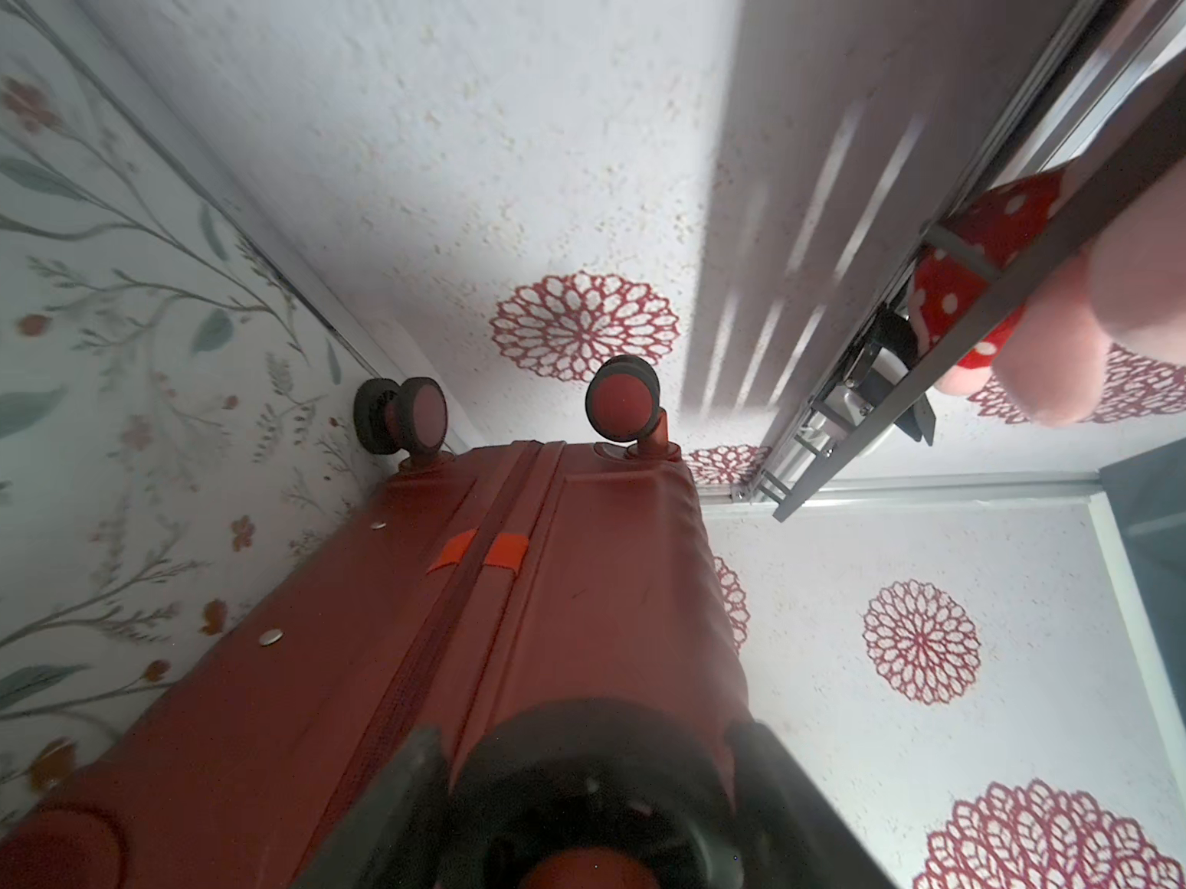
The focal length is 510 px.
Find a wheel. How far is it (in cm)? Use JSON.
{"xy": [625, 380], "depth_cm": 34.0}
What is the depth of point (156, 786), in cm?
16.3
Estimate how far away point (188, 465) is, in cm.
23.2
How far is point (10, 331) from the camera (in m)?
0.168
